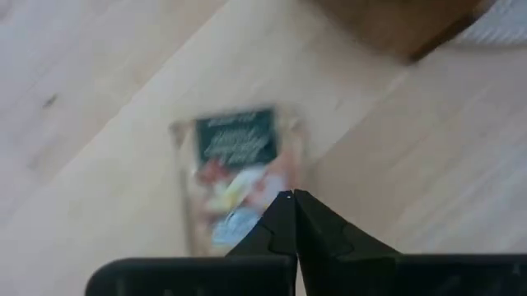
> Tell me how wide the dark label at 236,136 is. Measure in inches. Leave out the unit.
1.1
> The dark label at 236,136 — how long is it in inches? Leave out the unit.
1.6
> If I'm looking through this camera, how far away is the dark label at 236,136 in inches? Leave out the unit.
5.3
